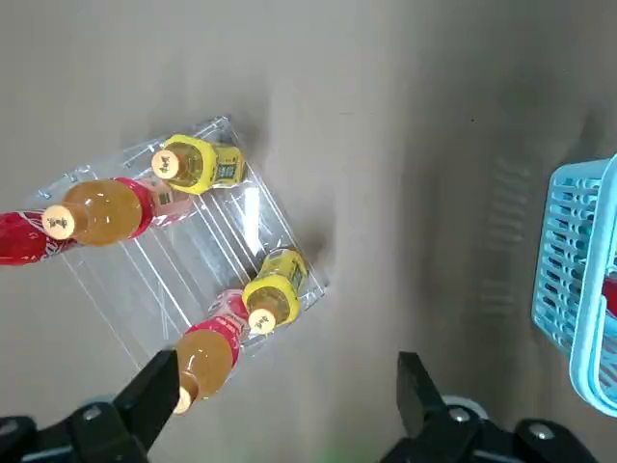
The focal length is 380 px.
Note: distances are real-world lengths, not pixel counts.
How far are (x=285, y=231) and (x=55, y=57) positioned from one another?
44.3 cm

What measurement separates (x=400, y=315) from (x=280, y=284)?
0.266 m

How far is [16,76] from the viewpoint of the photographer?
1.897 ft

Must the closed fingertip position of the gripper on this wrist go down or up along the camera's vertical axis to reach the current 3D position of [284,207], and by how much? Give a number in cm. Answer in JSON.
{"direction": "up", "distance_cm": 9.6}

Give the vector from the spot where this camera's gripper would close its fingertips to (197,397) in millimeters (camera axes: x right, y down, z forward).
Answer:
(-98, 101, 193)

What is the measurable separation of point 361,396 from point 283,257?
29.4 cm

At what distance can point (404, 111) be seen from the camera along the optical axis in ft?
1.812

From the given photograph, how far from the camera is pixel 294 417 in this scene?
660 mm

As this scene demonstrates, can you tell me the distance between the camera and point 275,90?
1.832 feet

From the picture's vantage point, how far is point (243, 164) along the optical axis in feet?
1.862

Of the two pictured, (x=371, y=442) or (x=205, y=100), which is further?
(x=371, y=442)

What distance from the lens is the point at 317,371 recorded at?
0.641 metres

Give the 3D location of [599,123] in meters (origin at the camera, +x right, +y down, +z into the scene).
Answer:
(0.419, -0.164, 0.538)

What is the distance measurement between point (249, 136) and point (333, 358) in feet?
1.273

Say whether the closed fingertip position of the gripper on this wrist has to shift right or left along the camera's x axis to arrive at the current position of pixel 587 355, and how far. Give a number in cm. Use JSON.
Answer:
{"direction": "right", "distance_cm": 32.1}

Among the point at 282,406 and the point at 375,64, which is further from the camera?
the point at 282,406

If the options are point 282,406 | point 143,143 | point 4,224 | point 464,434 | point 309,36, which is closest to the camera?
point 464,434

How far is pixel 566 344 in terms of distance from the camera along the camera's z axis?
0.491m

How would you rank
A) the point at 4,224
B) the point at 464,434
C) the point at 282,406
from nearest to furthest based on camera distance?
the point at 464,434 → the point at 4,224 → the point at 282,406

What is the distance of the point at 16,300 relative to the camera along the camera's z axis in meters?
0.652

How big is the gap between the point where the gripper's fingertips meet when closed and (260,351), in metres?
0.511

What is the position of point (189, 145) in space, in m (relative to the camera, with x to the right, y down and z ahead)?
(-0.131, -0.100, 0.405)

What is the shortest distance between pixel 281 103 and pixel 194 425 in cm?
58.2

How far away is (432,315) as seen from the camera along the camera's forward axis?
1.998 ft

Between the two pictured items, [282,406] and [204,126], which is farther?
[282,406]

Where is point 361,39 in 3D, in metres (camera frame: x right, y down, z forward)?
(0.074, -0.286, 0.537)

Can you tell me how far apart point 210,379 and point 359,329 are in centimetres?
31.2
